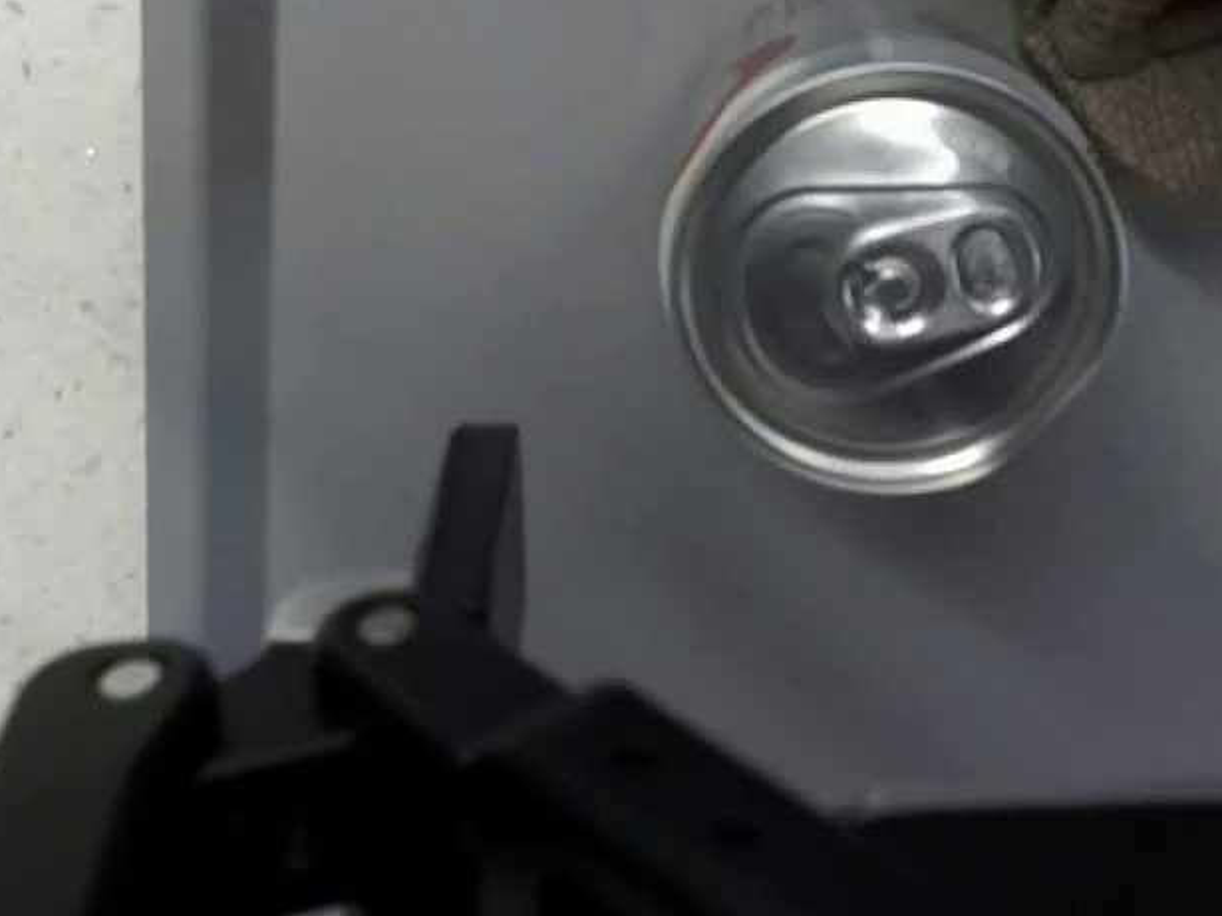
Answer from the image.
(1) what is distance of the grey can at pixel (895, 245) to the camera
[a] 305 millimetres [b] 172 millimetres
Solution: [b]
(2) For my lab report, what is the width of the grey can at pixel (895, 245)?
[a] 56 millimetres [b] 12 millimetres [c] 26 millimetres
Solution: [a]
